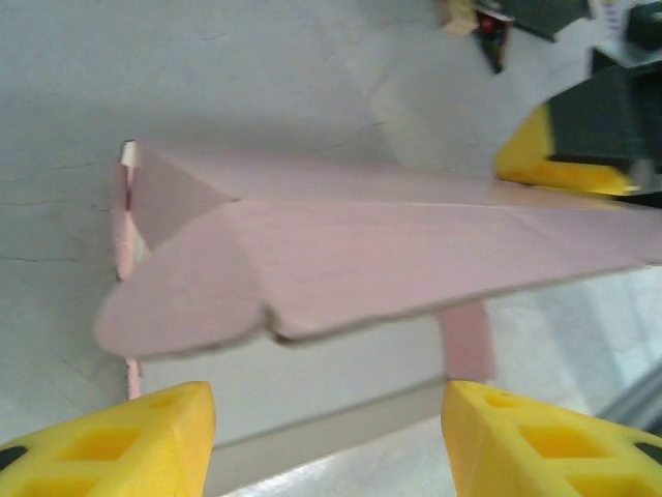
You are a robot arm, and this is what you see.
- Find the depth of the surface at (559, 455). Give it in metres.
- Approx. 0.071 meters.
- What's the depth of the surface at (65, 390) in this frame (metres)?
- Approx. 0.166 meters.
- Please compute the straight-line distance between the surface at (61, 76) and the surface at (84, 210). Give it in metres.
- Approx. 0.065 meters.
- Which has the larger distance to the camera, the surface at (501, 108) or the surface at (228, 82)?
- The surface at (501, 108).
- Measure the surface at (559, 455) to the surface at (65, 390), straight line. Give it in metres.
- Approx. 0.177 meters.
- distance camera the surface at (84, 210)
Give it in metres.
- Approx. 0.182 meters.
- Which has the lower depth value, the surface at (61, 76) or the surface at (623, 38)?
- The surface at (61, 76).
